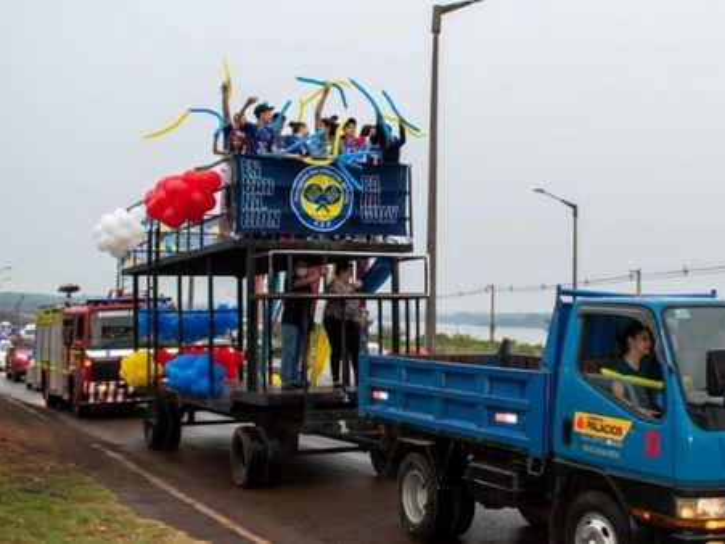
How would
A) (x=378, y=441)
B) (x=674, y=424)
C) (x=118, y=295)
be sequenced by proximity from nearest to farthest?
(x=674, y=424)
(x=378, y=441)
(x=118, y=295)

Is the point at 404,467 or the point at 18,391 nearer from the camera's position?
the point at 404,467

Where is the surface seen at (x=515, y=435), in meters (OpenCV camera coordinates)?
(1.08, 1.15, 7.35)

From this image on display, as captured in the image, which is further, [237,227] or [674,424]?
[237,227]

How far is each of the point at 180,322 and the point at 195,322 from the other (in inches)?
97.1

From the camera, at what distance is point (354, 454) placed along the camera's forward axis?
14649mm

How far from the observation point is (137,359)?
15675 millimetres

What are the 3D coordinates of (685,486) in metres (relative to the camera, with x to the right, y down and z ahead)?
(1.87, 1.24, 5.97)

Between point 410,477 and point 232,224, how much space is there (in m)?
4.25

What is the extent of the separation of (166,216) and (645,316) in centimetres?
764

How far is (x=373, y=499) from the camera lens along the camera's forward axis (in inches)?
427

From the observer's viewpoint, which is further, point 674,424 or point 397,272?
point 397,272

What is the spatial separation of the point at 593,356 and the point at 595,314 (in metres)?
0.29

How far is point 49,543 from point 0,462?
204 inches

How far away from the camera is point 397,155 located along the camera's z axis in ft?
41.3

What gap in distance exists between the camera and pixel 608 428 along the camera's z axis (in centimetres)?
657

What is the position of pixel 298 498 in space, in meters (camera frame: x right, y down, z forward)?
(-0.67, 2.36, 10.96)

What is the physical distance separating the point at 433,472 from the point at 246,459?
356 cm

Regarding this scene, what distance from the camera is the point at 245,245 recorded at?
1143cm

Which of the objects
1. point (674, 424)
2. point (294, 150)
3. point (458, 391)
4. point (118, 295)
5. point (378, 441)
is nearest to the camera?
point (674, 424)

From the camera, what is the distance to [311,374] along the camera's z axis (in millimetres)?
12636

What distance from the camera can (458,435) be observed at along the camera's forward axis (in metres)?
8.02

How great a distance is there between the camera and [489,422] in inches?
302
